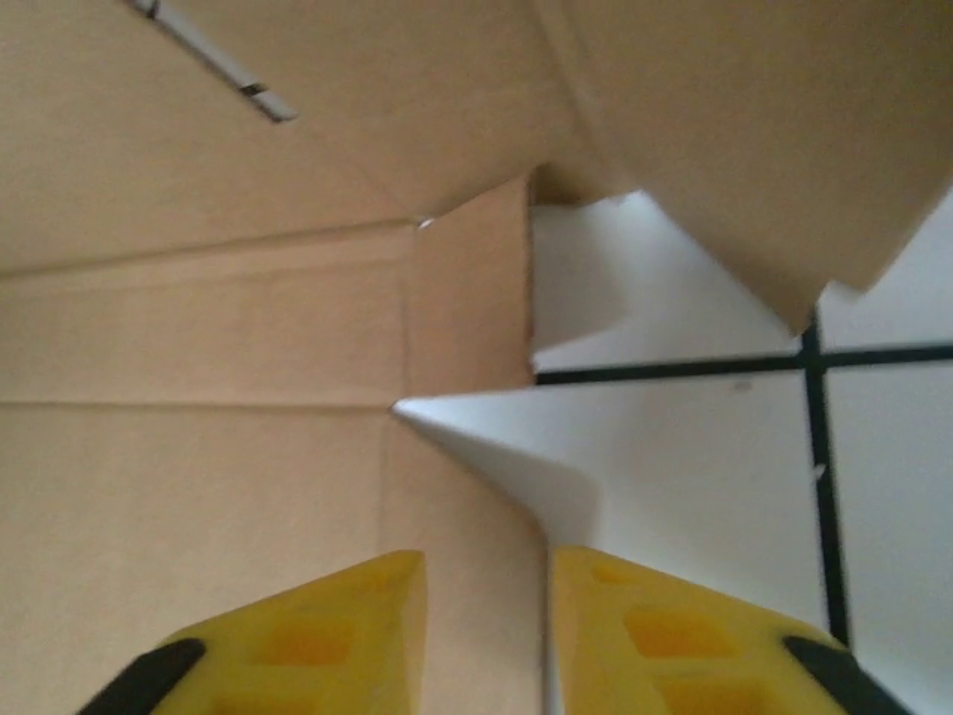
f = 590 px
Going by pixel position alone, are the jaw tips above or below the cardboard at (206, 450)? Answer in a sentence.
In the photo, the jaw tips are below the cardboard at (206, 450).
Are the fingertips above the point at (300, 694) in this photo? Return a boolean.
True.
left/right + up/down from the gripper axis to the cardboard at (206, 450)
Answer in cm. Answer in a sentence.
Aligning the claw with the cardboard at (206, 450) in the gripper's own frame takes 8.3 cm to the left and 2.9 cm down.
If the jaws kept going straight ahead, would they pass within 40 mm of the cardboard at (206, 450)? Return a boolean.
false
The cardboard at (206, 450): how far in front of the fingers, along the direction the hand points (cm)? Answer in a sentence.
For the fingertips to be even with the cardboard at (206, 450), the arm must advance 7.6 cm.
